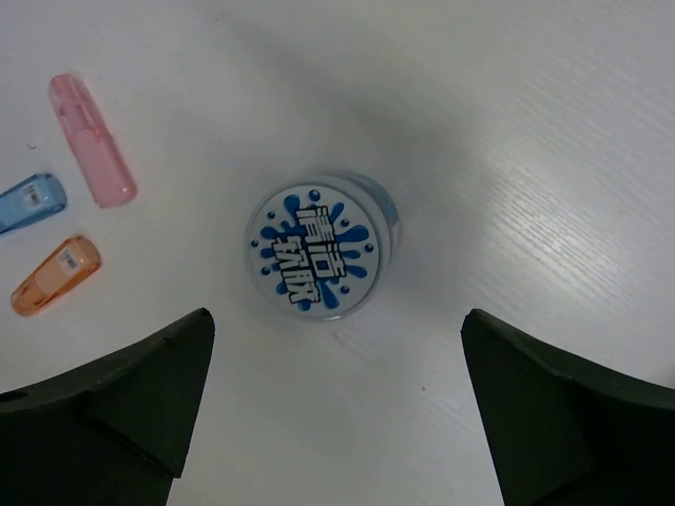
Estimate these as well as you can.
Question: After a 9 cm push forward along its pointing axis, is the end effector still shy of the capsules? Reply YES or NO.
Answer: YES

Question: left or right for the capsules
Answer: Going by the photo, left.

